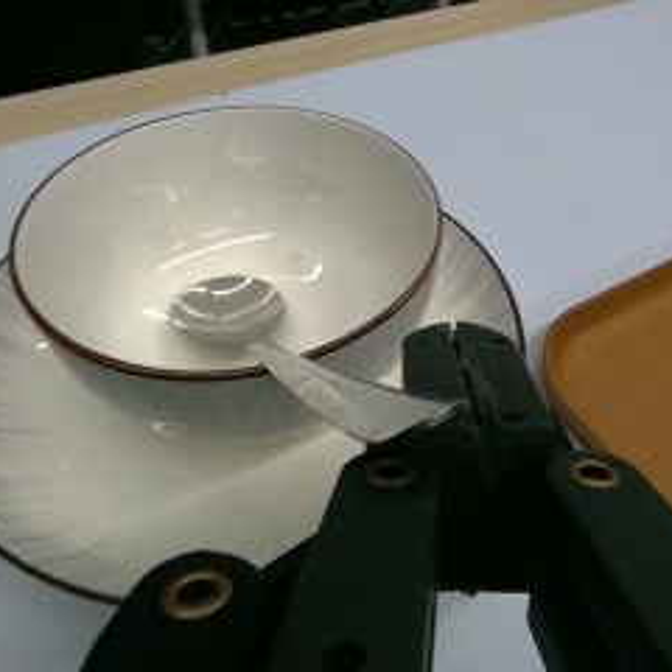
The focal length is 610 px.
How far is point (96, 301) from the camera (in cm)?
17.6
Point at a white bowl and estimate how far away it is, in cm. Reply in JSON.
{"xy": [275, 194], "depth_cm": 21.0}
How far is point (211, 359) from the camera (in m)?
0.20
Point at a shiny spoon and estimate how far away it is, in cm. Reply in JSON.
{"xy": [228, 309], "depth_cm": 19.9}
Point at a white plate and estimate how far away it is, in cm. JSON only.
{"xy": [96, 494], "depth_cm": 17.5}
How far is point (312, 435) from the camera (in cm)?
19.1
